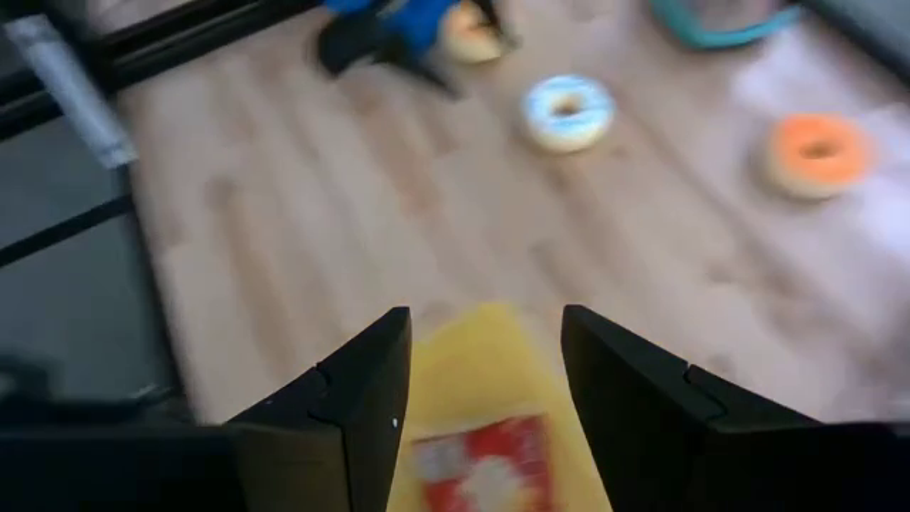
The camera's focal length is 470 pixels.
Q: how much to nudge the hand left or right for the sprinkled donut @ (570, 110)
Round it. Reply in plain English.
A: About 11 cm right.
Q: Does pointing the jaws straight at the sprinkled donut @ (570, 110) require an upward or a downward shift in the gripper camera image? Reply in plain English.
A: In the picture, up.
